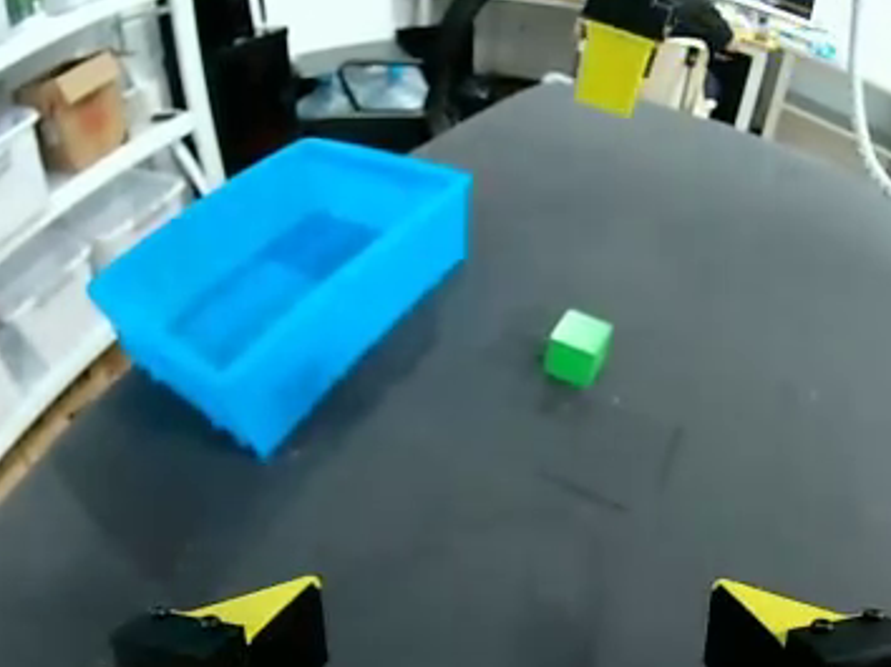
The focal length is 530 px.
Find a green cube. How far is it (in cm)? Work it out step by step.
Pixel: (580, 341)
Edge pixels: (566, 380), (588, 316)
Span in pixels = sqrt((588 - 566)**2 + (380 - 316)**2) = 68 px
True span ~ 4.1 cm
Distance from the camera = focal length * true span / span in pixels = 530 * 4.1 / 68 = 32.0 cm
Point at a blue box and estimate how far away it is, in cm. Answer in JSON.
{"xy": [260, 293], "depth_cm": 35.6}
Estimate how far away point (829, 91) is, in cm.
210.5
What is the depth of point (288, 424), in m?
0.28
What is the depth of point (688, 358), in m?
0.35
